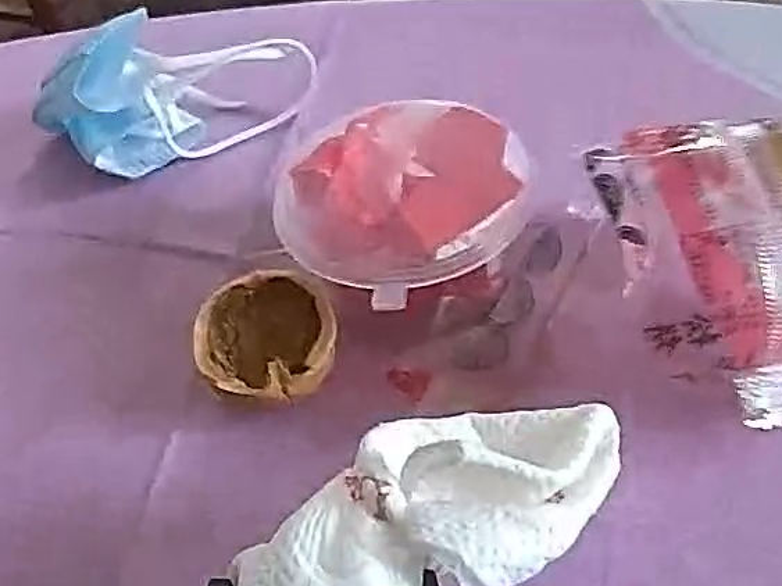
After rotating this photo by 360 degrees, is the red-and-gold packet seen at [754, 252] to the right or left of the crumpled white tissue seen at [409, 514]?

Right

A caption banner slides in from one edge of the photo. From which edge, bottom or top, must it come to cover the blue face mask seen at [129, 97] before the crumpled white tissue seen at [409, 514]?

Top

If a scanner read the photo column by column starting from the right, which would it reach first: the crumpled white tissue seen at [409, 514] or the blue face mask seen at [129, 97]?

The crumpled white tissue

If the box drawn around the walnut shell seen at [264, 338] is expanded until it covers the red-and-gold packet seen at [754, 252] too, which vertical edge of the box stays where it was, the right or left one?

Left

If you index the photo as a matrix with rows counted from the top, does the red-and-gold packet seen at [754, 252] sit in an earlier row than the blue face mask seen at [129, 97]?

No

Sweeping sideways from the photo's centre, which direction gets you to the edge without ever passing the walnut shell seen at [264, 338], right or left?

Right

